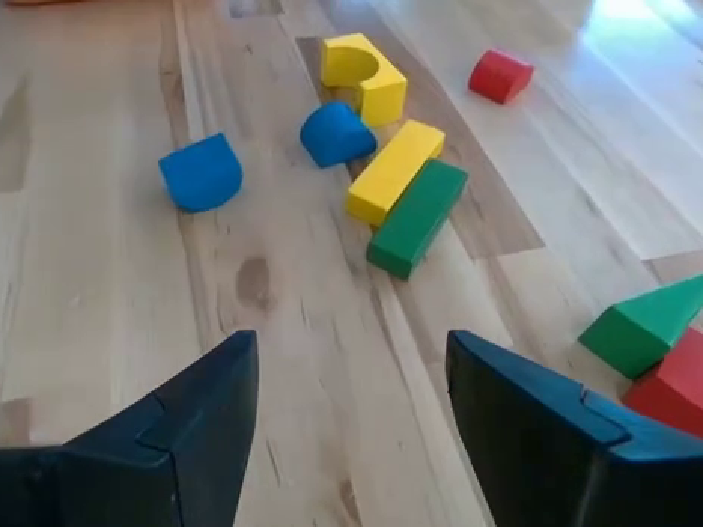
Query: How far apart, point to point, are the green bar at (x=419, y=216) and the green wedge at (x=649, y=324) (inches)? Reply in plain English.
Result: Straight-line distance, the green bar at (x=419, y=216) to the green wedge at (x=649, y=324): 4.3 inches.
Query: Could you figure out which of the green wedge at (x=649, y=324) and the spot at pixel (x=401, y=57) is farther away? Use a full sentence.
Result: Comparing the green wedge at (x=649, y=324) with the spot at pixel (x=401, y=57), the object at greater depth is the spot at pixel (x=401, y=57).
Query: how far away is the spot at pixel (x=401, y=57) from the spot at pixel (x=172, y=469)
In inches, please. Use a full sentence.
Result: The actual distance between the spot at pixel (x=172, y=469) and the spot at pixel (x=401, y=57) is close to 14.2 inches.
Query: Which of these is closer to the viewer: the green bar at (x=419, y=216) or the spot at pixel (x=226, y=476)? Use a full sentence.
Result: Out of the green bar at (x=419, y=216) and the spot at pixel (x=226, y=476), closest to the camera is the spot at pixel (x=226, y=476).
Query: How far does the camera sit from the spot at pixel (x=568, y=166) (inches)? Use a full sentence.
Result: The distance between the lens and the spot at pixel (x=568, y=166) is 12.1 inches.
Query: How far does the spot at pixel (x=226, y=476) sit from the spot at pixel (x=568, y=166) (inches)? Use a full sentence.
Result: As the crow flies, the spot at pixel (x=568, y=166) to the spot at pixel (x=226, y=476) is 11.4 inches.
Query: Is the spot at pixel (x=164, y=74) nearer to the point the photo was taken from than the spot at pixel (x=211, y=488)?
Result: no
